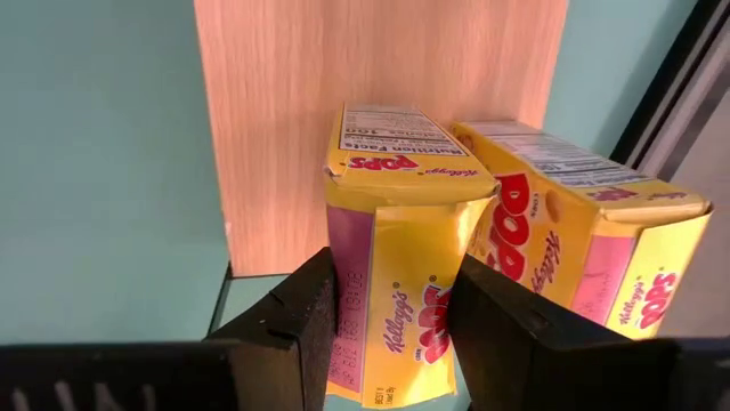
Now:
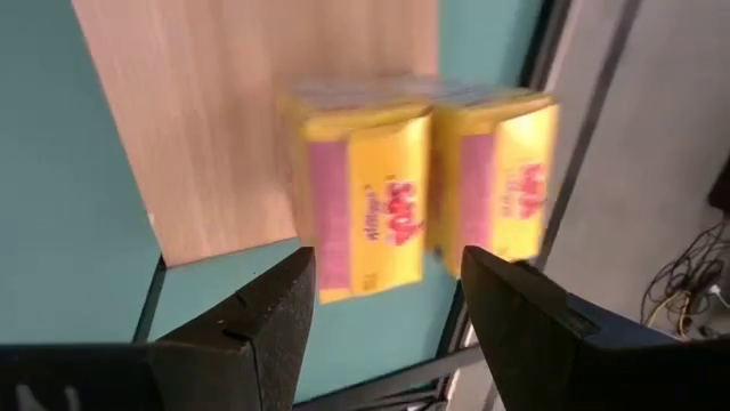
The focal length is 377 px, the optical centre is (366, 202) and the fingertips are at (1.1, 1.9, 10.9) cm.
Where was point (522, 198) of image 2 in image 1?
[645, 307]
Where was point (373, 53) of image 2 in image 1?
[479, 94]
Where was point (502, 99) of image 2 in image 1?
[646, 195]
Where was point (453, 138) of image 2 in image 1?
[582, 233]
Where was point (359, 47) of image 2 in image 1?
[465, 86]
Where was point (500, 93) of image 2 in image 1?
[637, 180]
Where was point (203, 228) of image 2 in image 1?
[274, 244]
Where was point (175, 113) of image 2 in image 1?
[269, 115]
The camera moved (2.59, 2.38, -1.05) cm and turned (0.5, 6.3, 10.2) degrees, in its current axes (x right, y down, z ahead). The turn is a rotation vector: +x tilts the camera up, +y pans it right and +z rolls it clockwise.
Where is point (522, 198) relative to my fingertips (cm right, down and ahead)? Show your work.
In image 1: (645, 307)
Lens distortion: small
With the camera's turn undone = (645, 307) rotated by (-0.5, -6.3, -10.2) degrees = (599, 259)
Disparity in x = 599 - 522 = 77 px
Pixels from centre = 599 - 366 = 233 px
Depth = (focal length · move right - pixels from centre · move ahead) / disparity = (377 · 2.59 - 233 · (-1.05)) / 77 = (976.43 - (-244.65)) / 77 = 1221.08 / 77 = 15.9 cm
Right of the camera = (x - centre x) · depth / focal length = (522 - 366) · 15.9 / 377 = 6.6 cm
Down from the camera = (y - centre y) · depth / focal length = (198 - 202) · 15.9 / 377 = -0.2 cm
Offset = (right, down, depth) - fingertips = (6.6, -0.2, 15.9) - (1.1, 1.9, 10.9) = (5.5, -2.1, 5.0) cm
Is that point where the fingertips would close? no
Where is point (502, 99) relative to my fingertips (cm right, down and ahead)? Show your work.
In image 1: (646, 195)
Lens distortion: small
With the camera's turn undone = (646, 195) rotated by (-0.5, -6.3, -10.2) degrees = (582, 156)
Disparity in x = 582 - 502 = 80 px
Pixels from centre = 582 - 366 = 216 px
Depth = (focal length · move right - pixels from centre · move ahead) / disparity = (377 · 2.59 - 216 · (-1.05)) / 80 = (976.43 - (-226.8)) / 80 = 1203.23 / 80 = 15.0 cm
Right of the camera = (x - centre x) · depth / focal length = (502 - 366) · 15.0 / 377 = 5.4 cm
Down from the camera = (y - centre y) · depth / focal length = (99 - 202) · 15.0 / 377 = -4.1 cm
Offset = (right, down, depth) - fingertips = (5.4, -4.1, 15.0) - (1.1, 1.9, 10.9) = (4.3, -6.0, 4.1) cm
Is that point where the fingertips would close? no
